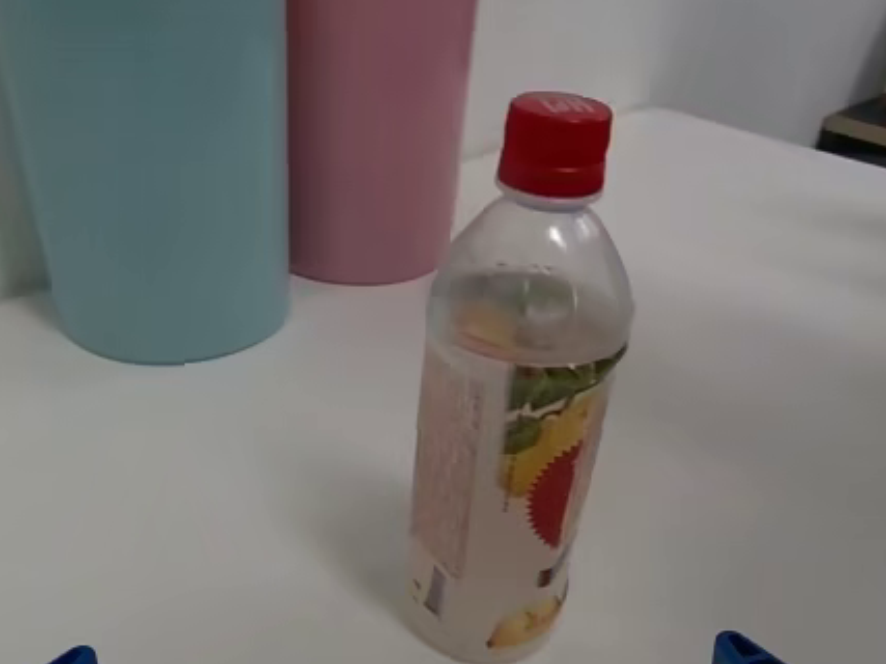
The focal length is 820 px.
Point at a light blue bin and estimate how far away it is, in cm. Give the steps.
Pixel: (148, 100)
Edges: (19, 139), (285, 139)
Apparent size = 285 − 19 = 266 px
True size ≈ 14.3 cm
Distance from the camera = focal length × true size ÷ apparent size = 820 × 14.3 ÷ 266 = 44.1 cm
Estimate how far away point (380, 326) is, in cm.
55.3
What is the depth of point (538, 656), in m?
0.332
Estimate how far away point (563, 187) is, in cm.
23.1
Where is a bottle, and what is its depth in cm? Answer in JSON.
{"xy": [525, 330], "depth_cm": 24.3}
